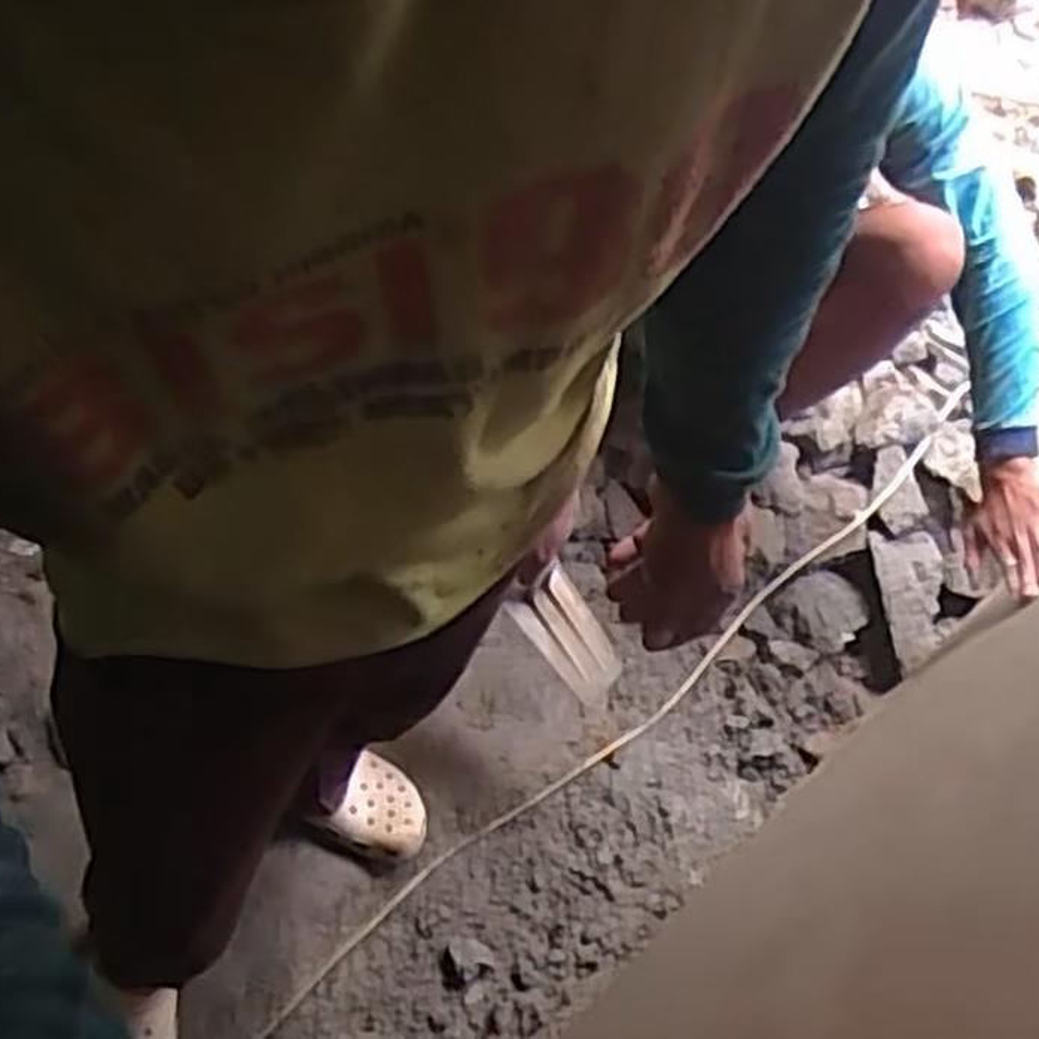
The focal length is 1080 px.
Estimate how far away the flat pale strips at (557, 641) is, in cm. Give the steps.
Edges: (521, 588), (607, 697)
Real span ~ 16.8 cm
Apparent span = sqrt((607 - 521)**2 + (697 - 588)**2) = 139 px
Distance from the camera = focal length * real span / apparent span = 1080 * 16.8 / 139 = 130.5 cm
